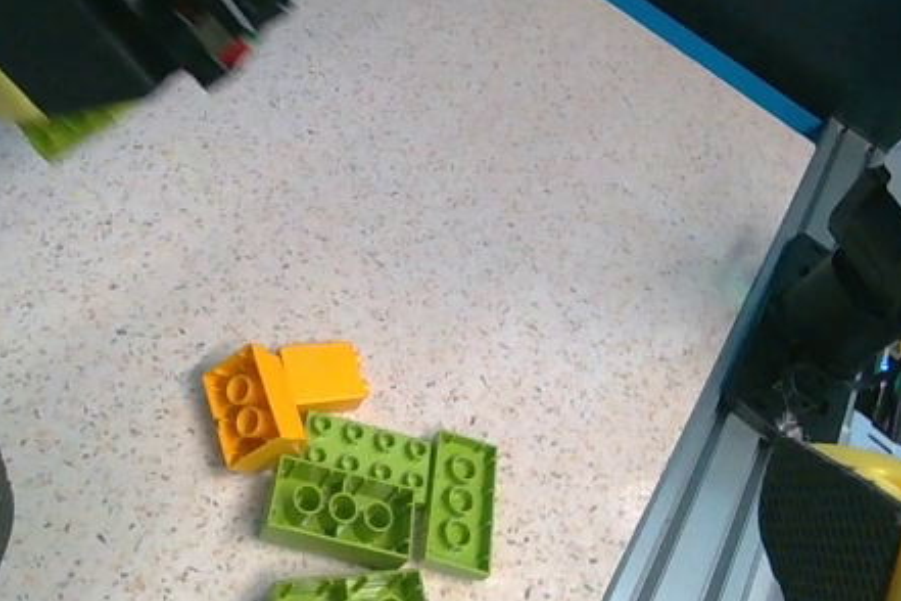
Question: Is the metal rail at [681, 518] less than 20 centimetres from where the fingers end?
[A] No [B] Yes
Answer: A

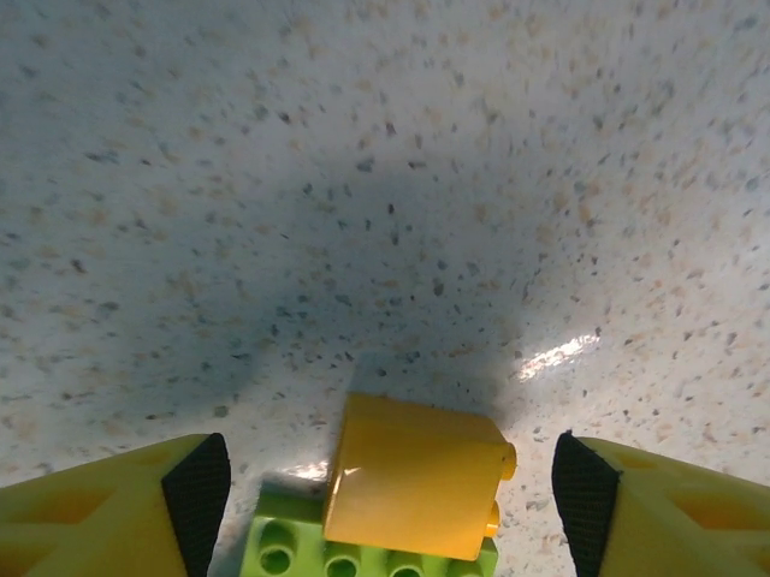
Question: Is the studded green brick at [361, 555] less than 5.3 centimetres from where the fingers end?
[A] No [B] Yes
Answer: B

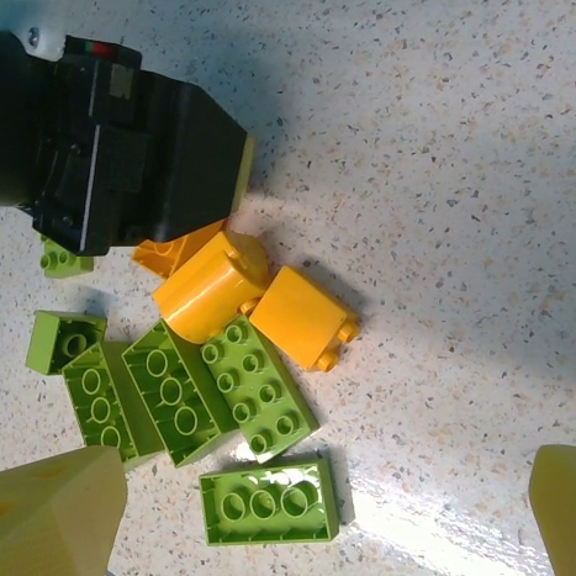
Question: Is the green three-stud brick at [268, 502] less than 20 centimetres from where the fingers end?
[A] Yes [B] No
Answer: A

